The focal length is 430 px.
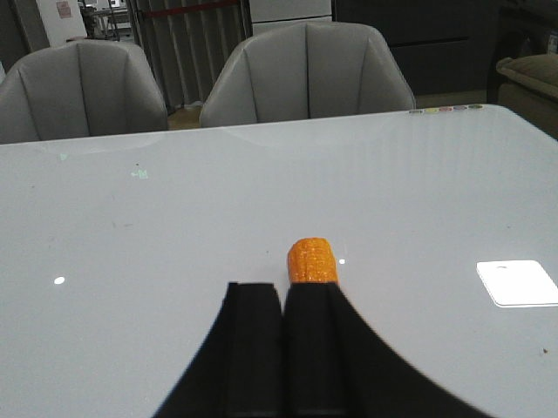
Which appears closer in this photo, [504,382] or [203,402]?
[203,402]

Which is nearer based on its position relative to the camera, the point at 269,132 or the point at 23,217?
the point at 23,217

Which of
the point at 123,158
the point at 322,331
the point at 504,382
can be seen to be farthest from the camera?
the point at 123,158

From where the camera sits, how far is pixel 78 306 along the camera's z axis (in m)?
0.41

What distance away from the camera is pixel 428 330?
34.5 cm

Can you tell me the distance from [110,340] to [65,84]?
3.349ft

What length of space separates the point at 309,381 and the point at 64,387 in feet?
1.04

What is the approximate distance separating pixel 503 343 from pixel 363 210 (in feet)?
0.76

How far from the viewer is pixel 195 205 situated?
0.58 metres

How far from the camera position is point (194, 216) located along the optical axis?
1.828 feet

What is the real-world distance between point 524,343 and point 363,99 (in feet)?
2.40

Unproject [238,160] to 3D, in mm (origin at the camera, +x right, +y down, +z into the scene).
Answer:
(-63, -64, 717)

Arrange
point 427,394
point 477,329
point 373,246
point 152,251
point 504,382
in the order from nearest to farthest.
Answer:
point 427,394
point 504,382
point 477,329
point 373,246
point 152,251

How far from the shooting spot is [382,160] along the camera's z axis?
0.66m

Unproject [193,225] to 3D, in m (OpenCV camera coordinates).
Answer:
(-0.103, 0.033, 0.536)

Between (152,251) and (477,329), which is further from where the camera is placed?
(152,251)

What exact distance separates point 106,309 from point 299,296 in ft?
1.15

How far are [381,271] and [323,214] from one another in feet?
0.43

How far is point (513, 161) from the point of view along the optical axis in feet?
2.01

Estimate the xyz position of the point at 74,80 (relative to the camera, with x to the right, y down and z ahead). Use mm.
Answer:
(-555, -326, 1193)

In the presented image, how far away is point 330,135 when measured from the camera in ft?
2.57

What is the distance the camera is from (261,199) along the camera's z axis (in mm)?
582

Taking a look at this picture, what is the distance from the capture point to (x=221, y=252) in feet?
1.55
